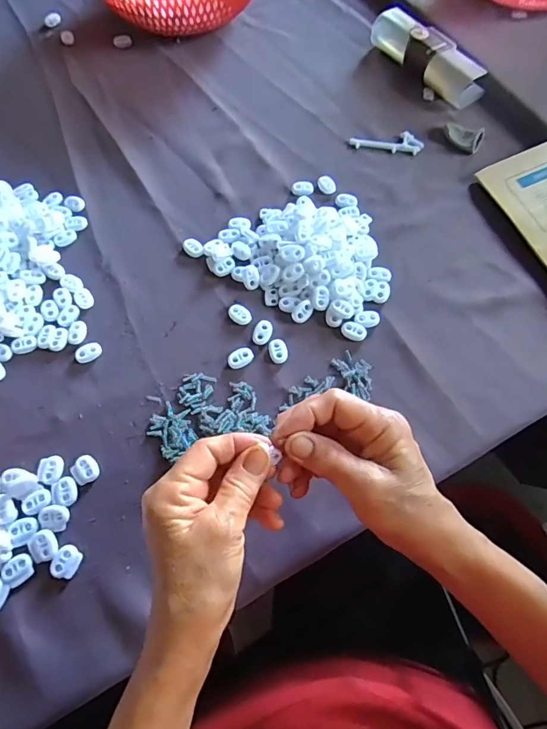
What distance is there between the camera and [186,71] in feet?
1.957

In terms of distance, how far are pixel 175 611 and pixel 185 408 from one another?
7.29 inches

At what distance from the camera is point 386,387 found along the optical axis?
0.402 meters

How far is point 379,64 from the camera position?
592 mm

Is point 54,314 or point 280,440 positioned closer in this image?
point 280,440

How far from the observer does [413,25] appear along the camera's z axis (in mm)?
566

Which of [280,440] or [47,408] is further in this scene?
[47,408]

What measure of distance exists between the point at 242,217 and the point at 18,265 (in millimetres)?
223

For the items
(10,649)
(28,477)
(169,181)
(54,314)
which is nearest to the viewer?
(10,649)

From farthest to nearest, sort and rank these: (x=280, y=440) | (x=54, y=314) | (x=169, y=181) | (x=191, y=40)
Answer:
(x=191, y=40)
(x=169, y=181)
(x=54, y=314)
(x=280, y=440)

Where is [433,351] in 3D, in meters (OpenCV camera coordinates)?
(0.141, -0.011, 0.416)

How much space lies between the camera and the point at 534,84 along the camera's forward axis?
58.1 centimetres

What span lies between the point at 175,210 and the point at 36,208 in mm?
140

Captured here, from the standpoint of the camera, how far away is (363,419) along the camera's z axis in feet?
0.918

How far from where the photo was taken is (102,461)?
380 mm

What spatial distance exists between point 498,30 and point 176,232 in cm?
50.6

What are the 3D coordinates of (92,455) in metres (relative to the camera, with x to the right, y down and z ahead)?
(-0.146, 0.074, 0.382)

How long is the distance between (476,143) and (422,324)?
0.786ft

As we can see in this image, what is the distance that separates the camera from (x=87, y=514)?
36.3cm

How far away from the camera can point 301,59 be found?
0.602m

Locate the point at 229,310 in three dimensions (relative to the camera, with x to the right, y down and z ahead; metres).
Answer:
(-0.040, -0.050, 0.435)

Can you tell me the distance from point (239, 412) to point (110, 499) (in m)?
0.120

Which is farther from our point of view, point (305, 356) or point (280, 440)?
point (305, 356)
